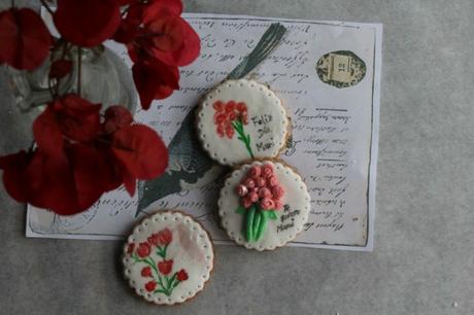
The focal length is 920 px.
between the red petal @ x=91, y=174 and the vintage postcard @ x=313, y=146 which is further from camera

vintage postcard

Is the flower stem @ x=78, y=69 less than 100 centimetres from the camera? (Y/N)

Y

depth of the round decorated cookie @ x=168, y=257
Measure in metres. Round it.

0.70

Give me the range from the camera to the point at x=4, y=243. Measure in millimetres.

709

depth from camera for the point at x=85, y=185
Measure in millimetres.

530

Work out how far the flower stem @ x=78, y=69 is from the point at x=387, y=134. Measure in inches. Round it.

11

